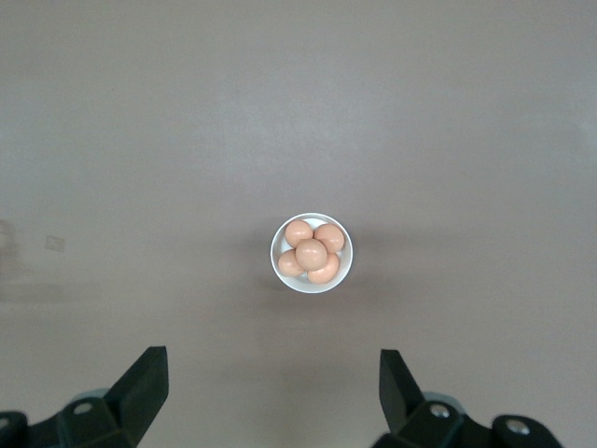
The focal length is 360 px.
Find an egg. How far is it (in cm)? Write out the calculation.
Position in the image: (312, 254)
Opposite edges: (296, 254), (327, 254)
Span in pixels = 327 − 296 = 31 px
Actual span ≈ 4.5 cm
Depth = focal length × actual span / span in pixels = 360 × 4.5 / 31 = 52.3 cm
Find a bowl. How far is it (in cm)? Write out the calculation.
Position in the image: (299, 284)
Opposite edges: (270, 253), (352, 253)
Span in pixels = 352 − 270 = 82 px
Actual span ≈ 12.0 cm
Depth = focal length × actual span / span in pixels = 360 × 12.0 / 82 = 52.7 cm
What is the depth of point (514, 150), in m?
0.554
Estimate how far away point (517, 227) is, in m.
0.570
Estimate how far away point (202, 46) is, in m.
0.536
